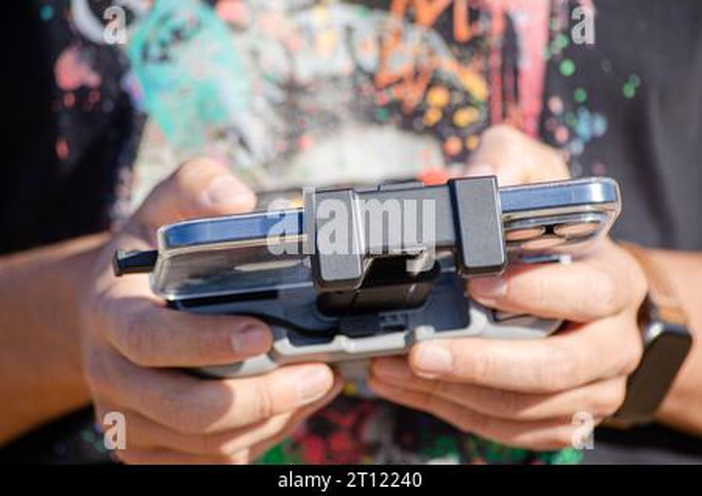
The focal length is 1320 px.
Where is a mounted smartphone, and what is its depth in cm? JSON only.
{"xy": [387, 281], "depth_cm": 41.8}
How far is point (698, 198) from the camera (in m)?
0.576
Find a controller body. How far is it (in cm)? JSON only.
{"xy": [362, 329], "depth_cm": 43.5}
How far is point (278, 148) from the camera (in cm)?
52.5
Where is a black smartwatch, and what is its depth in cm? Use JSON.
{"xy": [657, 348], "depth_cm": 48.8}
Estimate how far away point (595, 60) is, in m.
0.539
